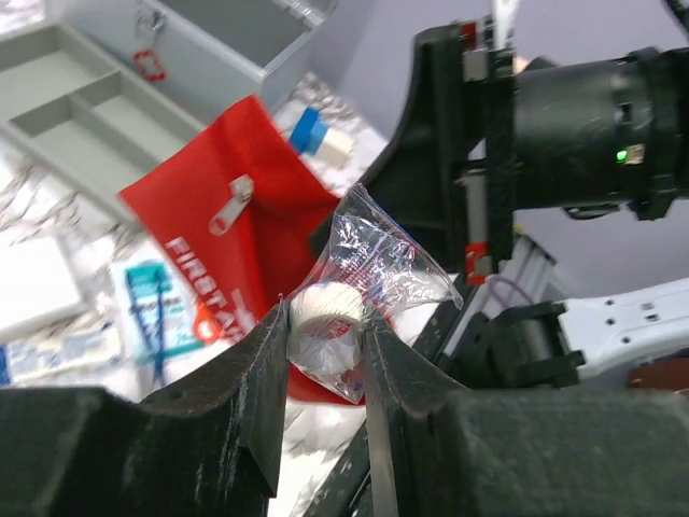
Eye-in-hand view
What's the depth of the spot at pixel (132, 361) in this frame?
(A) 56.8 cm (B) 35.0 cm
(B)

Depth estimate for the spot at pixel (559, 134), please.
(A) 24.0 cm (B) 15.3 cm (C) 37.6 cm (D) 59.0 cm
(B)

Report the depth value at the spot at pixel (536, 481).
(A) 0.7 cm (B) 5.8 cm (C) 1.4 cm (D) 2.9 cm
(D)

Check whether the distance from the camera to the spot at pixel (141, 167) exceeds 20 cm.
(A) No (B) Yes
(B)

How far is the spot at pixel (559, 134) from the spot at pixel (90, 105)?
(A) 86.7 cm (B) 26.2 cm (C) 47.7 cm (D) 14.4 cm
(C)

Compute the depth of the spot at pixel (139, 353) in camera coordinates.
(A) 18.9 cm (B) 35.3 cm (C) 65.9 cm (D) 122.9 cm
(B)

